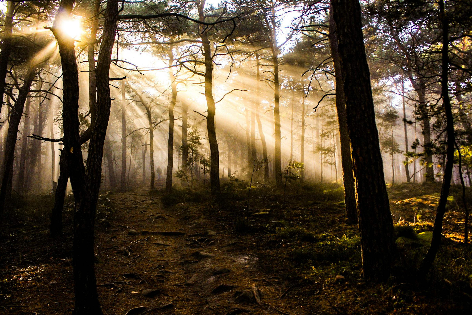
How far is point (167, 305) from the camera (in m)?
3.990
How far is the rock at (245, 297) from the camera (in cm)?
399.8
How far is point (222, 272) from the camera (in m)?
5.004
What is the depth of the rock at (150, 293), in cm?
438.3
